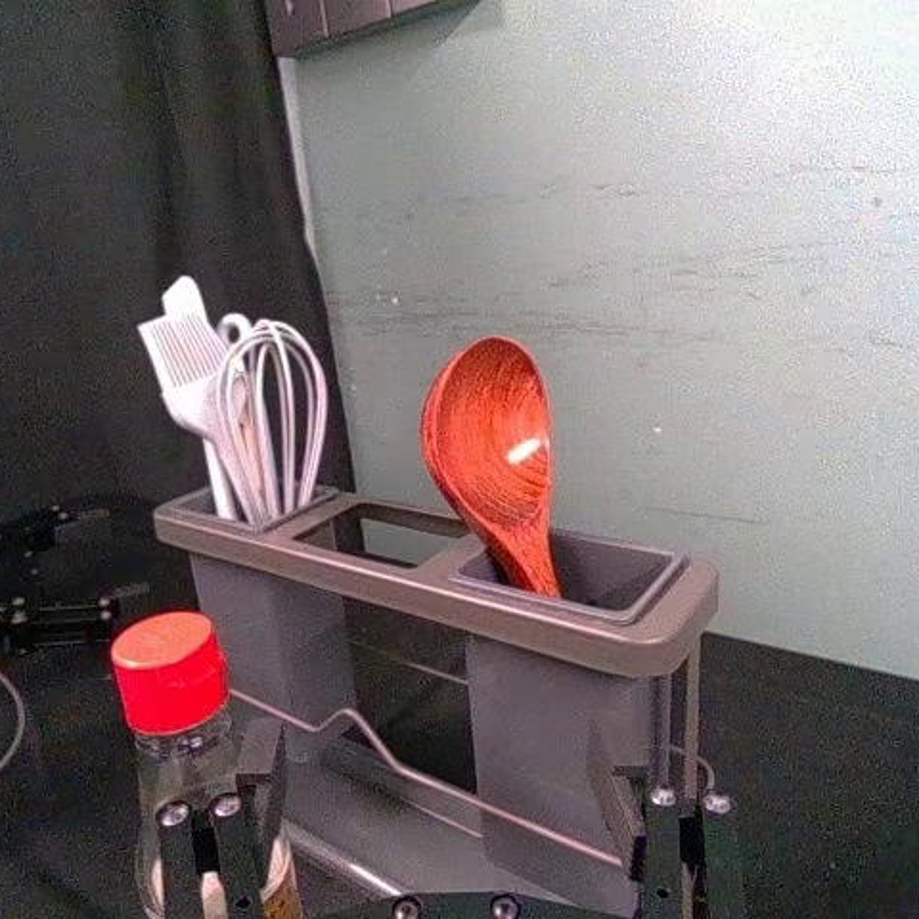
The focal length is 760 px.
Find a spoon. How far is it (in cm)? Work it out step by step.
Position in the image: (496, 450)
Edges: (480, 340), (492, 559)
Apparent span = sqrt((492 - 480)^2 + (559 - 340)^2) = 219 px
Actual span ≈ 7.6 cm
Distance = focal length * actual span / apparent span = 760 * 7.6 / 219 = 26.4 cm
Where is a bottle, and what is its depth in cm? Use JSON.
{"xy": [173, 776], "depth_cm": 21.4}
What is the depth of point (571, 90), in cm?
72.0
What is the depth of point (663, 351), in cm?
75.2
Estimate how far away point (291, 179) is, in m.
0.93
